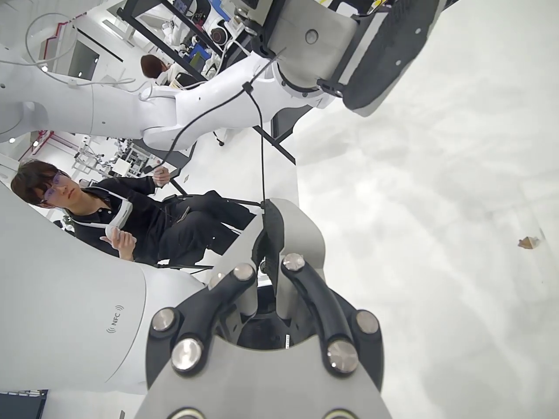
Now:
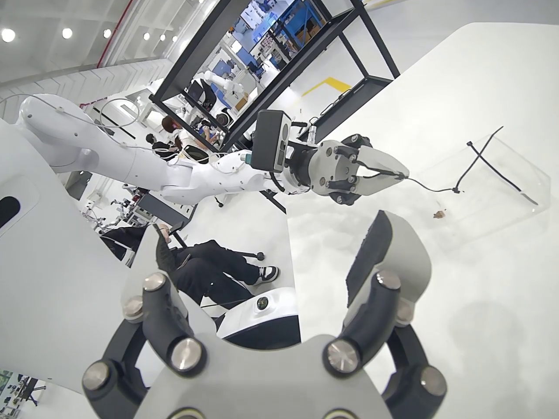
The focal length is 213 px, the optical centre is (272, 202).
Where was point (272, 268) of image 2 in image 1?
hidden
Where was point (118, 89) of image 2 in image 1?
[97, 0]
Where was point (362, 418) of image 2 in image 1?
on the gripper
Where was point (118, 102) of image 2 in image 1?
[99, 17]
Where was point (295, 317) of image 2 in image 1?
hidden
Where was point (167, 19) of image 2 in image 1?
out of view
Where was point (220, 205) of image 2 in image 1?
[221, 143]
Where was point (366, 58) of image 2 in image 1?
out of view
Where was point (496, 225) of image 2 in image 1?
out of view
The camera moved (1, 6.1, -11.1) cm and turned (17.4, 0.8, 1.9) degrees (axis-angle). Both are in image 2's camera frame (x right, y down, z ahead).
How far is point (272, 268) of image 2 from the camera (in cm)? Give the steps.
Match in image 1: hidden, so can't triangulate
Depth: about 136.8 cm
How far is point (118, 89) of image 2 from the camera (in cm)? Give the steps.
Match in image 1: (97, 0)
Lens distortion: too large to triangulate
Depth: about 410.9 cm
